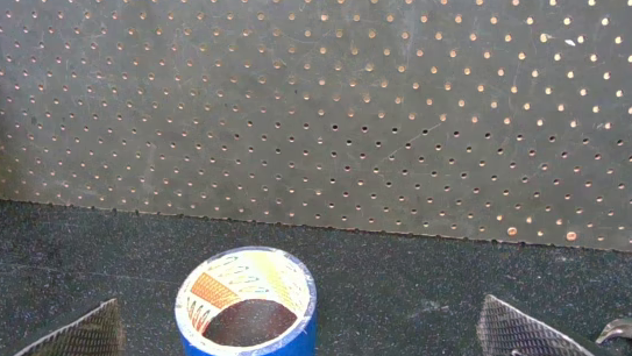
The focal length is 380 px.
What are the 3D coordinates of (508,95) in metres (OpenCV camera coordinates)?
(0.151, -0.065, 0.307)

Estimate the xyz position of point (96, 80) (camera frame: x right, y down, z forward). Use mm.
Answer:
(-203, -90, 345)

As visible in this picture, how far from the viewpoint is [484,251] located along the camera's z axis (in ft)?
1.154

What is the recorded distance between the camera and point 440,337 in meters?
0.270

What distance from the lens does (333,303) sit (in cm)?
29.7

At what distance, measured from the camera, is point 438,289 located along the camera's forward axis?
0.311 meters

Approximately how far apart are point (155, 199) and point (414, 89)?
276 millimetres

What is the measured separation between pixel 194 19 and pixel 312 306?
9.64 inches

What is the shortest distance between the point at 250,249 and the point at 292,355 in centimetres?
8.3

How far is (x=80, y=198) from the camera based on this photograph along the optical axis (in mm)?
401

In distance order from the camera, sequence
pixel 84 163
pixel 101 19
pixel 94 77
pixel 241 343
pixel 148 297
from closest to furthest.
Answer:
pixel 241 343 < pixel 148 297 < pixel 101 19 < pixel 94 77 < pixel 84 163

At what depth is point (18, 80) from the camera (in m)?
0.355

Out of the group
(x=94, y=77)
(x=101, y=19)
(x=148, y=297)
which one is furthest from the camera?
(x=94, y=77)

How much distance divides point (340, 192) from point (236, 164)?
10.2 centimetres

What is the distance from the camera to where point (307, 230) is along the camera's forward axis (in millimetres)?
375

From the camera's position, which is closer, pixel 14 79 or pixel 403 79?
pixel 403 79

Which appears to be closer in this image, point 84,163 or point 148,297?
point 148,297

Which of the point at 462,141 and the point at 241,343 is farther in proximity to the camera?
the point at 462,141

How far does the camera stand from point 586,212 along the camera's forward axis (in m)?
0.339

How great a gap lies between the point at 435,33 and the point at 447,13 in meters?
0.015

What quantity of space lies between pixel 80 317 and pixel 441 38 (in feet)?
0.966

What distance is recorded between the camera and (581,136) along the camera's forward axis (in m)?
0.313

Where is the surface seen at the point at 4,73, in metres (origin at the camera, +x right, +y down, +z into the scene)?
(-0.299, -0.100, 0.354)
